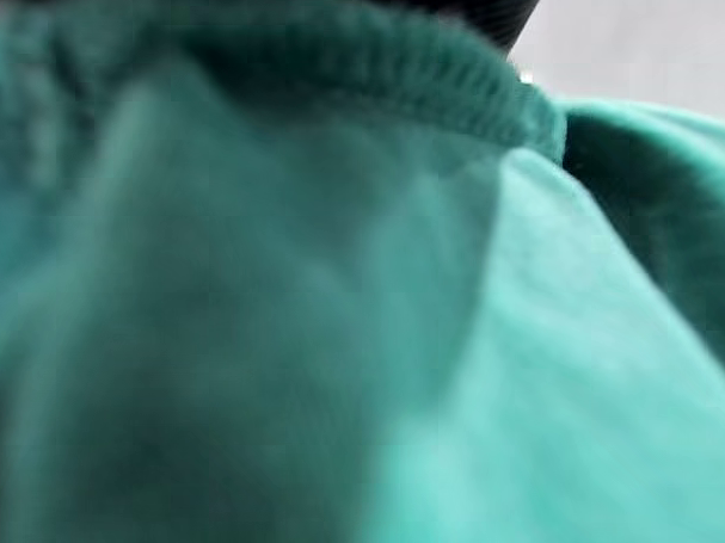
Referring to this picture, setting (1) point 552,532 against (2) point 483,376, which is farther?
(2) point 483,376

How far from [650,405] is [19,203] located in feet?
0.425

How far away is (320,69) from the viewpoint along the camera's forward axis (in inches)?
2.64

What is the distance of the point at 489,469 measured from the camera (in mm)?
60

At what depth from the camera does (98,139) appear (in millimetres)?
72

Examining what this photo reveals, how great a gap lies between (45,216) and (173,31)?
0.042m

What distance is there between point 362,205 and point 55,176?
6.0 centimetres

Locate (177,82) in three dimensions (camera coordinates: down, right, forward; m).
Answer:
(-0.036, -0.035, 0.072)

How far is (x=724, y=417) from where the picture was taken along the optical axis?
68 millimetres

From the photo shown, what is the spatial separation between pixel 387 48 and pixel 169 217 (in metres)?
0.049

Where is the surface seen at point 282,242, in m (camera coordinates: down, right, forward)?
(-0.006, -0.016, 0.074)

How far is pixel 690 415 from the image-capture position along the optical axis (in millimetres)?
76

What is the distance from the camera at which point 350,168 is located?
0.086m

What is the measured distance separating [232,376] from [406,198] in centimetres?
5.1

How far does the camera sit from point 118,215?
0.068 m

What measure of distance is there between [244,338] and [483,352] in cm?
4.9

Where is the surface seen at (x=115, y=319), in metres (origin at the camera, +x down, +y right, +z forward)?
(0.008, -0.041, 0.061)

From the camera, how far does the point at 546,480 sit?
6.7 centimetres

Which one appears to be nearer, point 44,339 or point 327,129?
point 44,339

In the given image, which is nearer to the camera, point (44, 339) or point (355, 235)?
point (44, 339)

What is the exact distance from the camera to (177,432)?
0.178 ft
